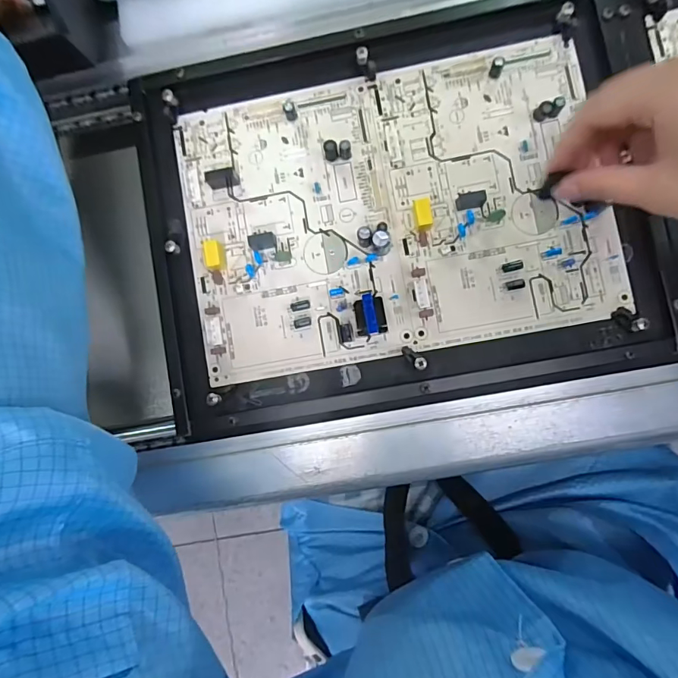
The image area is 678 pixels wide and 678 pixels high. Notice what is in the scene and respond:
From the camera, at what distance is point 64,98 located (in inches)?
13.49

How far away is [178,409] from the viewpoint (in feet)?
1.008

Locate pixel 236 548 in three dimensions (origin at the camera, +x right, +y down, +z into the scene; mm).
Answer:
(-235, 482, 1040)

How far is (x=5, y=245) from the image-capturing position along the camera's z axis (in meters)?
0.215

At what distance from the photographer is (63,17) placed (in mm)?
266

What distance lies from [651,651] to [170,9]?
463 mm

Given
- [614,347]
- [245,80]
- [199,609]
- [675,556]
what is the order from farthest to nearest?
[199,609]
[675,556]
[245,80]
[614,347]

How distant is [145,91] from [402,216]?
20.6cm

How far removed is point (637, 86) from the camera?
0.203m

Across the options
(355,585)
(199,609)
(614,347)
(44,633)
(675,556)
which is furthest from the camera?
(199,609)

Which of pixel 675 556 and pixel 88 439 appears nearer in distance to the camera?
pixel 88 439

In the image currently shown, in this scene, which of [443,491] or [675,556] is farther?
[443,491]

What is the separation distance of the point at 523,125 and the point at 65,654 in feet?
1.224

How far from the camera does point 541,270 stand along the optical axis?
1.000 feet

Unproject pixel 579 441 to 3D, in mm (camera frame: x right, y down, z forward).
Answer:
(152, 64, 285)

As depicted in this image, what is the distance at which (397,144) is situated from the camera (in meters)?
0.314

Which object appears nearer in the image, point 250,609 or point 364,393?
point 364,393

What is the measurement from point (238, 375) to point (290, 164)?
0.508 ft

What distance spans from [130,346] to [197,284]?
15.3 cm

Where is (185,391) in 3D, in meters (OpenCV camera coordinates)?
(-0.105, 0.036, 0.310)

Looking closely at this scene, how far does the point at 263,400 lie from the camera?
0.314m

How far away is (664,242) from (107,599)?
14.25 inches

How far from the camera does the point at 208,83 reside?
1.087ft
